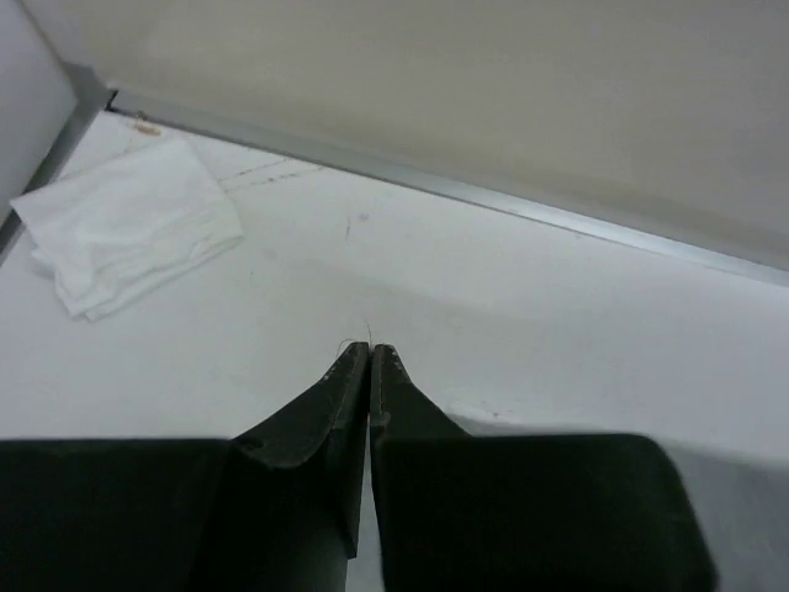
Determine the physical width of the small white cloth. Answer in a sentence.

The real width of the small white cloth is roughly 163 millimeters.

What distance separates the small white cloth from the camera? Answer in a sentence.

The photo places the small white cloth at a depth of 432 millimeters.

